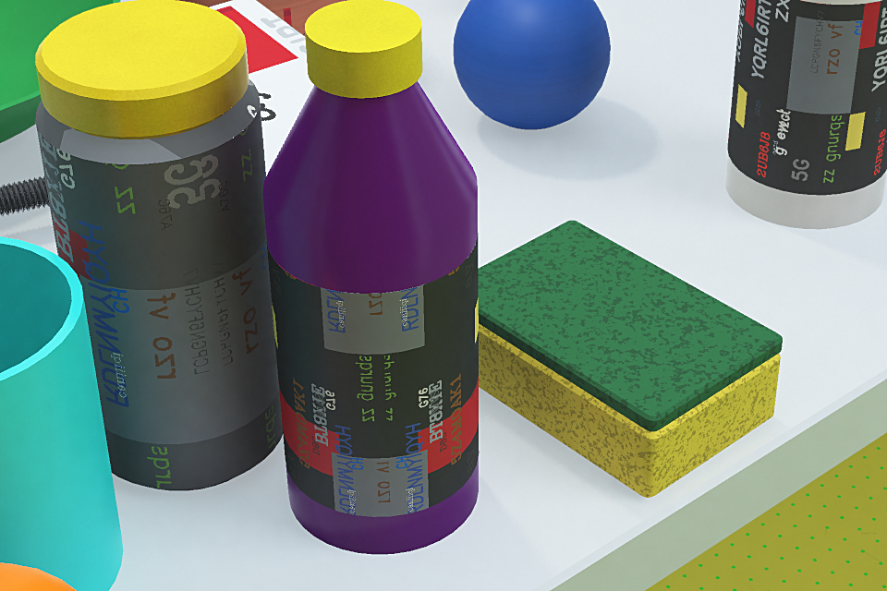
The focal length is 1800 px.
**Question:** Give the depth of the jar at (165,235) relative to the camera. Measure in m. Use a full sentence.
**Answer:** The camera depth at the jar at (165,235) is 0.493m.

**Question:** What's the distance between the bottle at (374,292) and the sponge at (621,356), in m? Use a full sentence.
**Answer:** distance from the bottle at (374,292) to the sponge at (621,356) is roughly 0.108m

**Question:** Nearer to camera: the sponge at (621,356), or the bottle at (374,292)? Use a full sentence.
**Answer:** Looking at the sponge at (621,356) and the bottle at (374,292), the camera sits closer to the bottle.

**Question:** Is the spot at pixel (290,243) nearer the camera than the spot at pixel (573,117) is?
**Answer:** Yep.

**Question:** Distance of the ball at (531,59) from the lens, in m? Use a full sentence.
**Answer:** Judging by eye, the ball at (531,59) is 0.688m from the camera.

**Question:** Are the camera and the spot at pixel (285,228) separated by more than 0.2m?
**Answer:** Yep.

**Question:** How far away from the viewer does the spot at pixel (774,3) sit, in m? Use a full sentence.
**Answer:** The distance from the camera to the spot at pixel (774,3) is 0.625m.

**Question:** Of the spot at pixel (543,277) and the spot at pixel (73,85), which is a longer way from the camera? Use a full sentence.
**Answer:** Given the spot at pixel (543,277) and the spot at pixel (73,85), the farther one from the lens is the spot at pixel (543,277).

